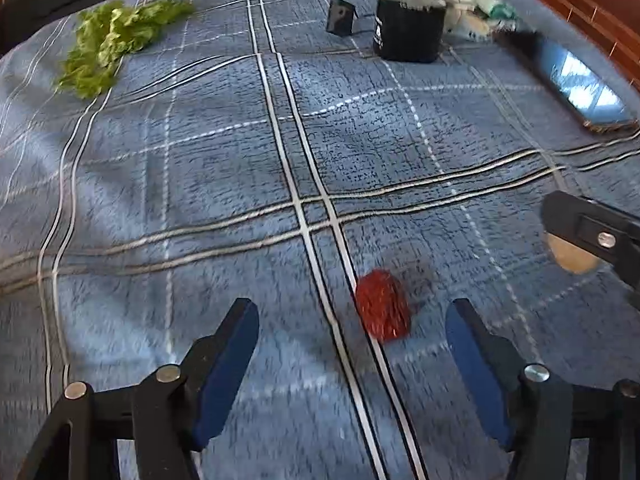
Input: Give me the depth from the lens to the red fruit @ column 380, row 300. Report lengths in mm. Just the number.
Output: 135
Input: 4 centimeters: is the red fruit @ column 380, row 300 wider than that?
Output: no
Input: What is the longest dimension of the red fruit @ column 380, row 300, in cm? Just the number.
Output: 2.9
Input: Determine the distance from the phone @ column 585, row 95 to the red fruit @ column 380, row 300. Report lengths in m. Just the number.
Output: 0.254
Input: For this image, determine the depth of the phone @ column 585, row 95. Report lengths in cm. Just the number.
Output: 23.5
